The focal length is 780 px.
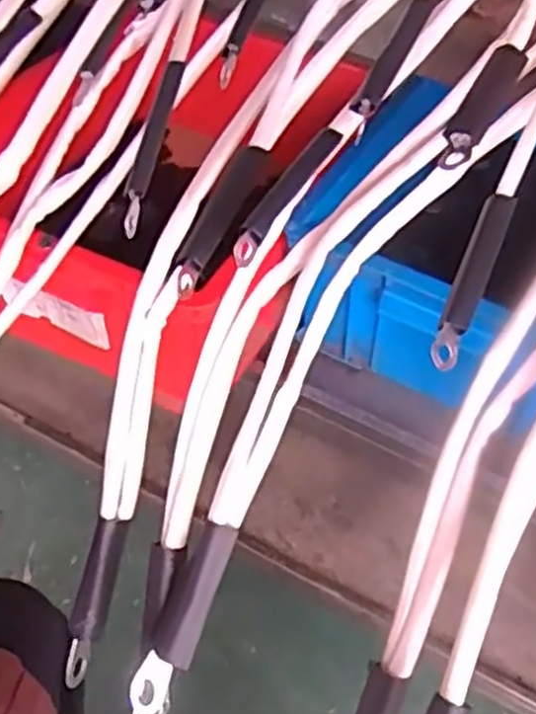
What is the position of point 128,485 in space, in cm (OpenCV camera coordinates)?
(-6.4, 6.0, 36.7)

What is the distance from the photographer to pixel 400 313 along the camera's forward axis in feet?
2.116

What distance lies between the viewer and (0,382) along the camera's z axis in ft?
4.085

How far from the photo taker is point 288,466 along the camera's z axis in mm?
1190

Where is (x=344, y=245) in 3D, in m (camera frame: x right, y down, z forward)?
(0.034, -0.048, 0.343)

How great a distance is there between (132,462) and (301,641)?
0.842m

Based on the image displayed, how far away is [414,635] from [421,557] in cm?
3.1

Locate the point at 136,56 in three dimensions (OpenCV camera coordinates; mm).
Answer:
(-62, -144, 390)

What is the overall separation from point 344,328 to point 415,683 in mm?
445

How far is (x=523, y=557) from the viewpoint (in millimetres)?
1017

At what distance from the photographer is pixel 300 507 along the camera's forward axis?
1.129 metres

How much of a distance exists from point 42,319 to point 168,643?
43.3 cm

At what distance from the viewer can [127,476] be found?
14.42 inches

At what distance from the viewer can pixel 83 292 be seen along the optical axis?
59.2 cm

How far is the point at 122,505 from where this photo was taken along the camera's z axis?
367 millimetres

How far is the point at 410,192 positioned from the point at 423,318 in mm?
307

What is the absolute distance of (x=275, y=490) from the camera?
1153mm
